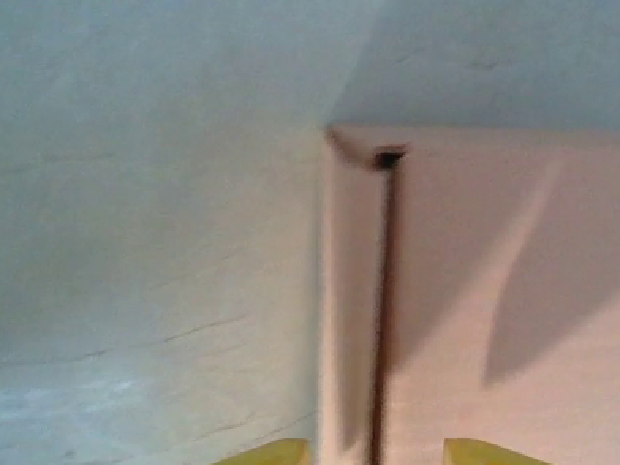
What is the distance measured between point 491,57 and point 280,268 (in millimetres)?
70

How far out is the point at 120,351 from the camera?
11.3 centimetres

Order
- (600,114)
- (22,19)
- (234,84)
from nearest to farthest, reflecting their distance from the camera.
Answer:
(22,19)
(234,84)
(600,114)

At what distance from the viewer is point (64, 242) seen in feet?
0.330

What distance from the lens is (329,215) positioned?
0.376ft

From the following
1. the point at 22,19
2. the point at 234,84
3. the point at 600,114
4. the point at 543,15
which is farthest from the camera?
the point at 600,114

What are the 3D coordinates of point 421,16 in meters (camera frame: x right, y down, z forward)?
(0.023, -0.045, 0.127)

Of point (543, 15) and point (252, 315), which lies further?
point (543, 15)

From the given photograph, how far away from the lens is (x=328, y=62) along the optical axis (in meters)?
0.117

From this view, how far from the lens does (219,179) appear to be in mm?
112

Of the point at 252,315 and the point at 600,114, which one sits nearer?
the point at 252,315

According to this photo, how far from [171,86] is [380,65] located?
44mm

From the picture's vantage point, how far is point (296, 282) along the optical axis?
0.431 feet

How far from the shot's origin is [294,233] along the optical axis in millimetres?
127

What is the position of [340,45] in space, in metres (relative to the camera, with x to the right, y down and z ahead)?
(0.006, -0.035, 0.118)

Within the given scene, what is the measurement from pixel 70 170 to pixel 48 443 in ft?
0.159

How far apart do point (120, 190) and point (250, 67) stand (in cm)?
3.0

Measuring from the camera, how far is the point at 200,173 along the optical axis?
0.110 meters

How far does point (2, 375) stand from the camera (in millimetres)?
102

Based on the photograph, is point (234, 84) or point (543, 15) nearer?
point (234, 84)

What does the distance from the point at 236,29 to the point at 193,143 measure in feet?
0.066

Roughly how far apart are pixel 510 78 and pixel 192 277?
9.1 cm

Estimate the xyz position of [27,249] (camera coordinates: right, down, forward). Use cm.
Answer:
(-4.2, 0.3, 9.8)
